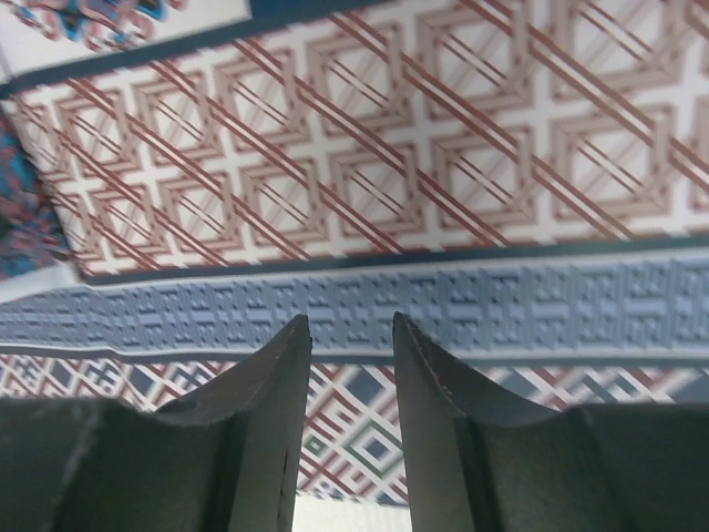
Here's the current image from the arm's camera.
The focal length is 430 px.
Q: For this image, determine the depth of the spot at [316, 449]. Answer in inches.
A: 8.3 inches.
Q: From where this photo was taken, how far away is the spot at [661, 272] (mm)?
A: 139 millimeters.
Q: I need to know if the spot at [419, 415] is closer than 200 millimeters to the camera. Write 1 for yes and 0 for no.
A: 1
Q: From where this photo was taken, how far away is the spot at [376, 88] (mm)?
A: 144 millimeters.
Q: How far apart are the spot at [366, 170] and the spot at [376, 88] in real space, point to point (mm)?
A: 27 millimeters.
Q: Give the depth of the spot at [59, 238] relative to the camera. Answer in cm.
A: 21.1 centimeters.
